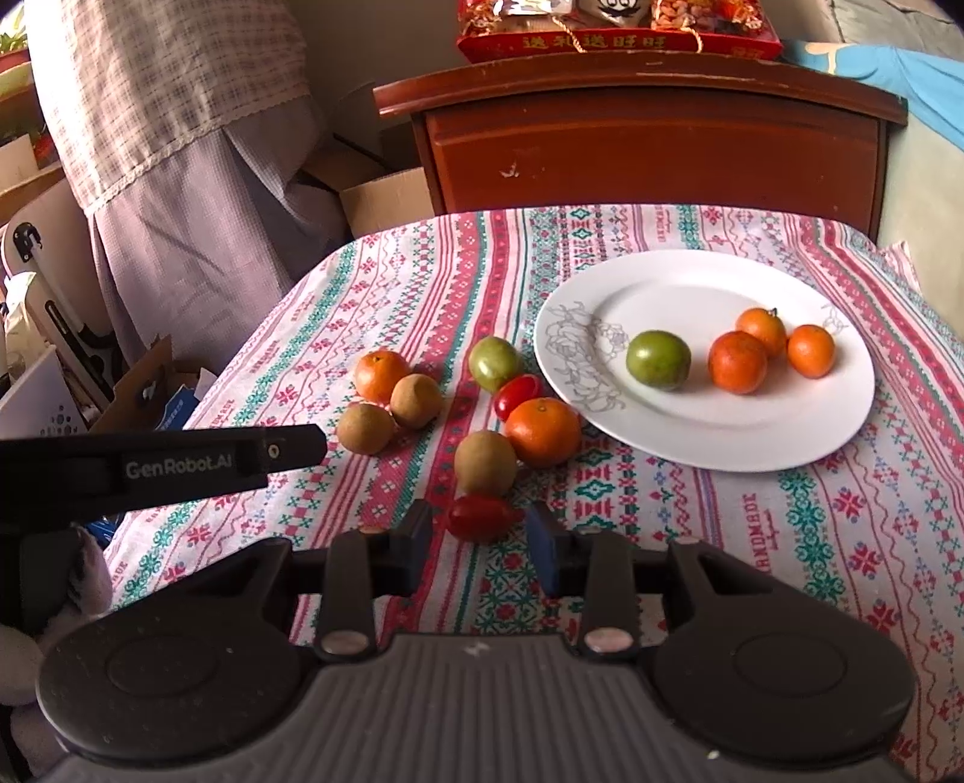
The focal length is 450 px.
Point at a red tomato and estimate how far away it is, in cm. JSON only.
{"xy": [520, 389], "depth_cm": 22.1}
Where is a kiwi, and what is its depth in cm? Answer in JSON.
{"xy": [366, 427], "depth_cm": 21.5}
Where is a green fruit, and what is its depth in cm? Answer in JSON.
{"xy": [657, 357], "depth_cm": 20.0}
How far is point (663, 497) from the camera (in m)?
0.174
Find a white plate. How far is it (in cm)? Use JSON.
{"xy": [691, 294], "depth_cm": 27.3}
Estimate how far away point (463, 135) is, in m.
0.324
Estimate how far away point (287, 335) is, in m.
0.349
